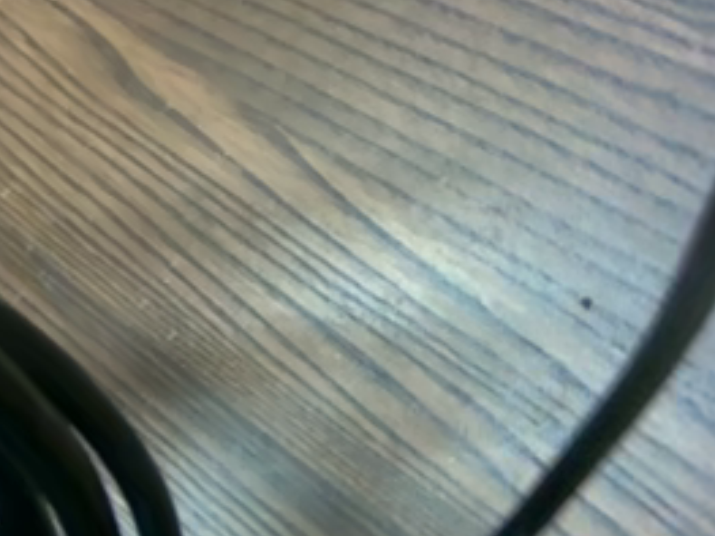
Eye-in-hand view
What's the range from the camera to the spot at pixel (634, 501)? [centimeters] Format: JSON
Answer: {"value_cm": 24.3}
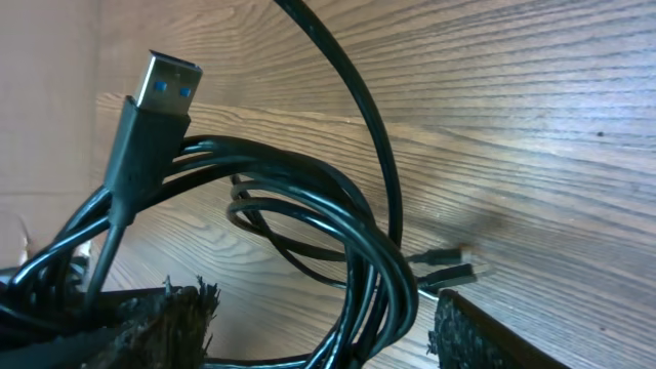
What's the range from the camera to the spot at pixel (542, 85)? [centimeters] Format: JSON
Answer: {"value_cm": 21.5}
